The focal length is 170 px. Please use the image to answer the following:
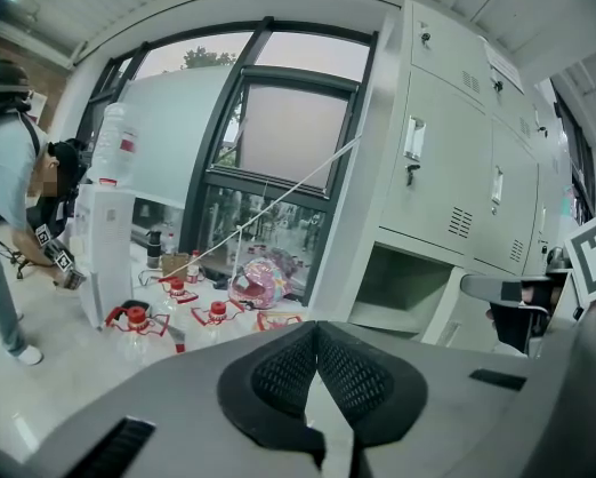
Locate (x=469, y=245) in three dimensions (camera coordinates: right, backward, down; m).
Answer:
(0.431, -0.316, 0.016)

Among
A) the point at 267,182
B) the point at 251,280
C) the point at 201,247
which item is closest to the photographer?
the point at 251,280

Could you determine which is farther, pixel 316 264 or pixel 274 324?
pixel 316 264

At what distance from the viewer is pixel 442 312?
341 millimetres

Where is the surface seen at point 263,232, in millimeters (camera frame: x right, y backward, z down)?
(-245, -1206, -44)

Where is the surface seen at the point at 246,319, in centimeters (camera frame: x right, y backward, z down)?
(-23.2, -71.2, 35.3)

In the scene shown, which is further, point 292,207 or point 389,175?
point 292,207

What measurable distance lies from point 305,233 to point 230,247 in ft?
1.85

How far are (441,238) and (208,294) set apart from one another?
111.7cm

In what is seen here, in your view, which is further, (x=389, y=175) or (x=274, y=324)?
(x=274, y=324)

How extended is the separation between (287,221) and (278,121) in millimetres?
710

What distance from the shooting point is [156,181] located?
3.905 ft

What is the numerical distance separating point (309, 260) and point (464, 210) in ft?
3.20

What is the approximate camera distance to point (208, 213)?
123.0 cm

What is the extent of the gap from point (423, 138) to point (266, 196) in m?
0.91

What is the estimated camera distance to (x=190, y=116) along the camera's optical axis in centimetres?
110.2

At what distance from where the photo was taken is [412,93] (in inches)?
11.42

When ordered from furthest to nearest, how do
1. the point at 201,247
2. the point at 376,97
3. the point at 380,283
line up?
1. the point at 201,247
2. the point at 380,283
3. the point at 376,97

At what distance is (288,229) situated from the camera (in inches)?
46.65

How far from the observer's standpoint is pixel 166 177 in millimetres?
1176

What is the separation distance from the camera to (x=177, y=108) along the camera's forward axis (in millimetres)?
1109

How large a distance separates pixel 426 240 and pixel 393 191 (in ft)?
0.45

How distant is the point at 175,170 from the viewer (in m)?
1.16
